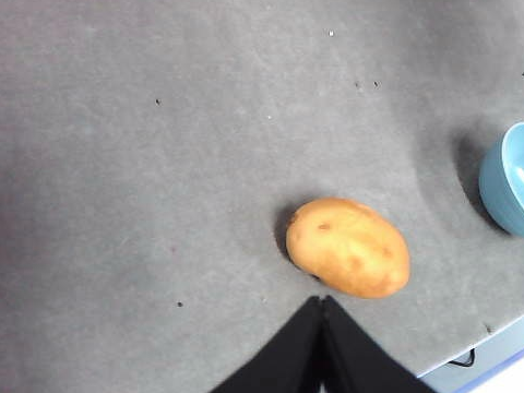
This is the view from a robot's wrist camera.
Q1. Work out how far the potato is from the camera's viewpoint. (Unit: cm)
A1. 34.2 cm

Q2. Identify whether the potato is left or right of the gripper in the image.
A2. Right

